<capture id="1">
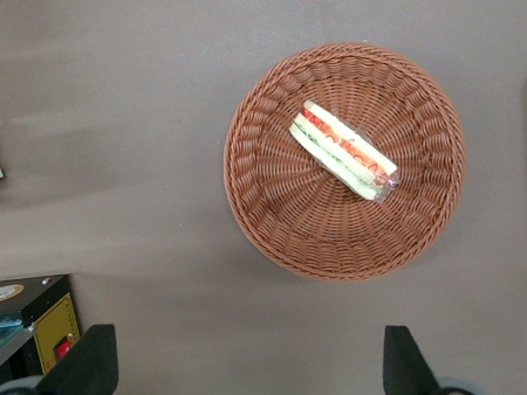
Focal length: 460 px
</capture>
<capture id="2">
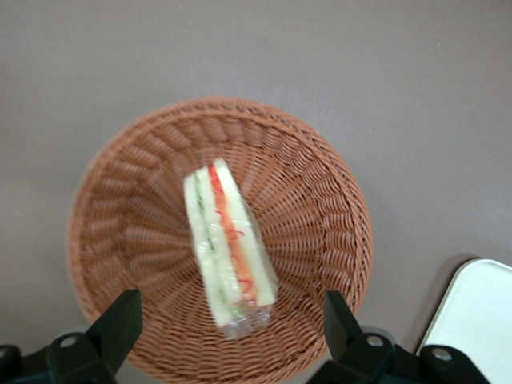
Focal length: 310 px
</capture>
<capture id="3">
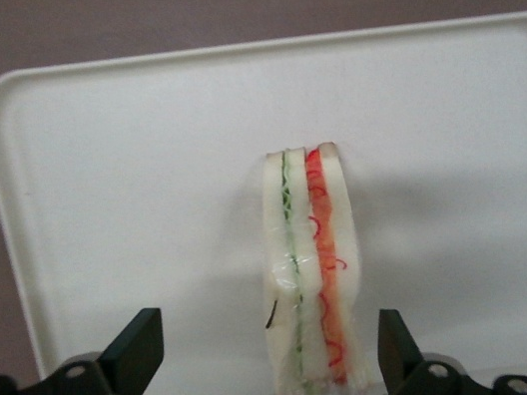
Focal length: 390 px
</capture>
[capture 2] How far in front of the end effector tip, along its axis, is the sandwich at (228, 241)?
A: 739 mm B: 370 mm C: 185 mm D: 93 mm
D
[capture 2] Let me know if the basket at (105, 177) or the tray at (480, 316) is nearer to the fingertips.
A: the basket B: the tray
A
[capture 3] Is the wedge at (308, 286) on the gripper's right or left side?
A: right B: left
A
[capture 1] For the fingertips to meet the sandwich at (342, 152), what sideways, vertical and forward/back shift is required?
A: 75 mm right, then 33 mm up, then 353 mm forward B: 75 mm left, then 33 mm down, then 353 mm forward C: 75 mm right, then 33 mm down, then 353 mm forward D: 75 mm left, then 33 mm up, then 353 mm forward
A
